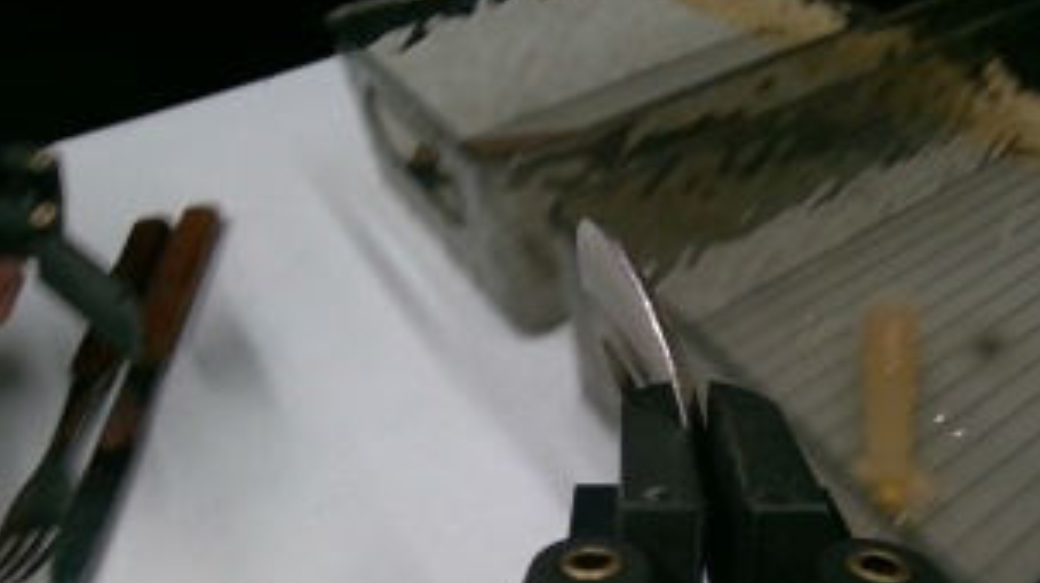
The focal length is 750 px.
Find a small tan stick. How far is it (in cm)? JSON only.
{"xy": [890, 402], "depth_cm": 23.6}
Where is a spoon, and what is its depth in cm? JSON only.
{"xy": [629, 317], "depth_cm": 11.6}
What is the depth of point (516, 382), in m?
0.270
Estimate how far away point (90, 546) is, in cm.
23.4
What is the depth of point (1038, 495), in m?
0.225
